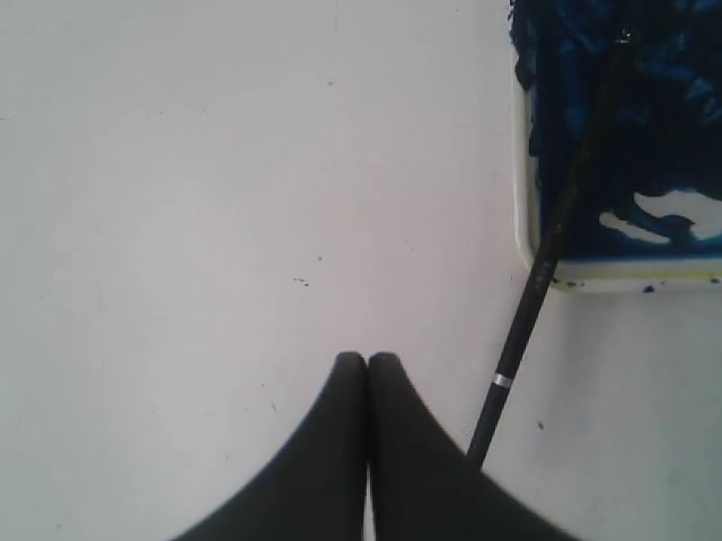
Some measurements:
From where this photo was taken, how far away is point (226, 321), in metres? 0.292 metres
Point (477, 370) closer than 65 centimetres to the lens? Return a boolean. true
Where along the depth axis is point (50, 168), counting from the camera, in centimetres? 29.4 centimetres
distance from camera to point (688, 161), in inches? 11.4 inches
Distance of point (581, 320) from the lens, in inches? 11.5 inches
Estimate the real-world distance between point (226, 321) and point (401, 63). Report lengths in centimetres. 16.4 centimetres
